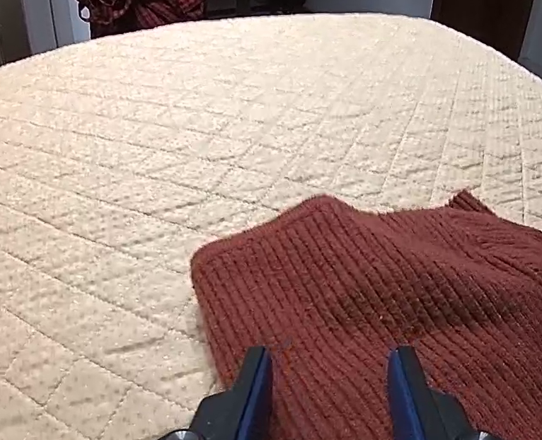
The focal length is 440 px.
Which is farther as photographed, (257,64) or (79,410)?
(257,64)

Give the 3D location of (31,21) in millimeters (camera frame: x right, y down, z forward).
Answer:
(-608, -492, 887)

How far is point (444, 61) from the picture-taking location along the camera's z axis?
452 mm

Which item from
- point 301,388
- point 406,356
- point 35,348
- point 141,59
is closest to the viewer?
point 406,356

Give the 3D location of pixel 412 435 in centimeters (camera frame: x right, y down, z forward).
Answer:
(3.0, 4.7, 8.3)

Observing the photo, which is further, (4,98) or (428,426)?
(4,98)

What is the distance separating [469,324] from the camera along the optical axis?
0.140m

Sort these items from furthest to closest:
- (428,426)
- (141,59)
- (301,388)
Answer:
(141,59) → (301,388) → (428,426)

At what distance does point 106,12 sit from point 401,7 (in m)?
1.896

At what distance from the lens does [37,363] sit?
0.566 feet

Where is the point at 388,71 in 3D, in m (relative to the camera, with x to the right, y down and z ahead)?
(0.115, -0.152, 0.414)

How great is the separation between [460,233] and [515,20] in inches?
117.99

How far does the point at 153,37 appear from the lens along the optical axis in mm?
496

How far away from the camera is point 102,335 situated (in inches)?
7.30

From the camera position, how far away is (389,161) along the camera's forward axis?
0.288 m

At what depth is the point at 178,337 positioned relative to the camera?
18.5 centimetres

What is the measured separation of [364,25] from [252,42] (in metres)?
0.171

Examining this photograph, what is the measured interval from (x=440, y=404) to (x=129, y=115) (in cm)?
32.3

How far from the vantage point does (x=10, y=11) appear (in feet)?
2.641

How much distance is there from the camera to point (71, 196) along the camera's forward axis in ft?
0.865

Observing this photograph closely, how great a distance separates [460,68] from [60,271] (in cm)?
44.0

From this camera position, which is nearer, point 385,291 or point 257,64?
point 385,291

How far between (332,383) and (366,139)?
215mm
